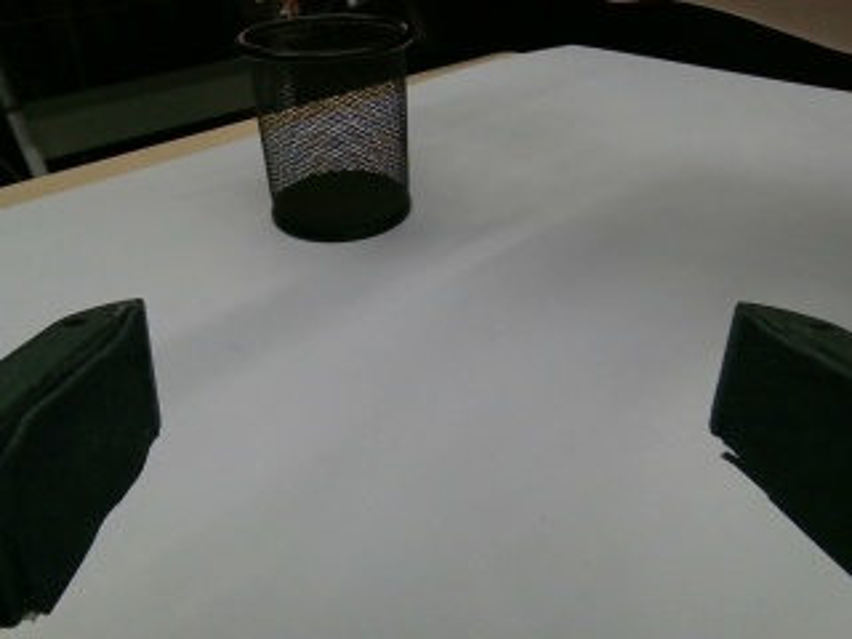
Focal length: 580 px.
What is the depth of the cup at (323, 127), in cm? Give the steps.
Actual size: about 7.8 cm
Edge pixels: (259, 127), (406, 127)
Size in pixels = 406 - 259 = 147 px
Depth = focal length * actual size / size in pixels = 580 * 7.8 / 147 = 30.8 cm
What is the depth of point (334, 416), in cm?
21.6
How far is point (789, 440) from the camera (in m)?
0.08
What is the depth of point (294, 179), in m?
0.31
